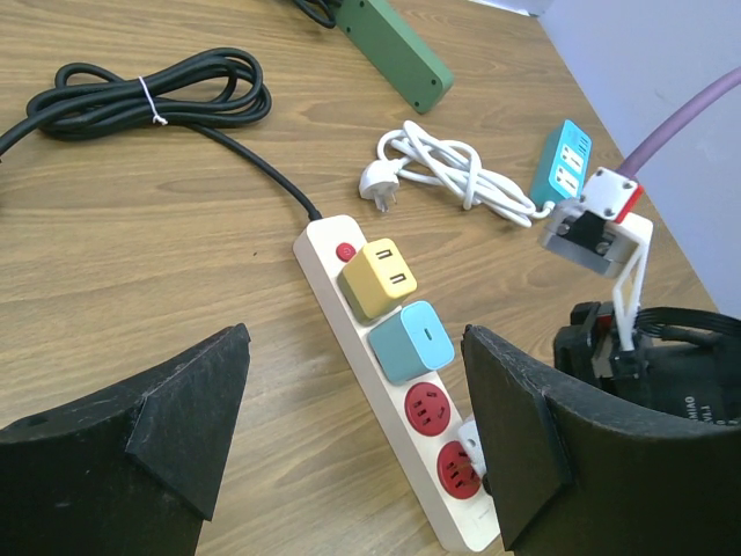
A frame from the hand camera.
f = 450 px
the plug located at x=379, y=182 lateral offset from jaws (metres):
right: 0.011
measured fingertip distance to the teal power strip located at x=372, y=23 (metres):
0.435
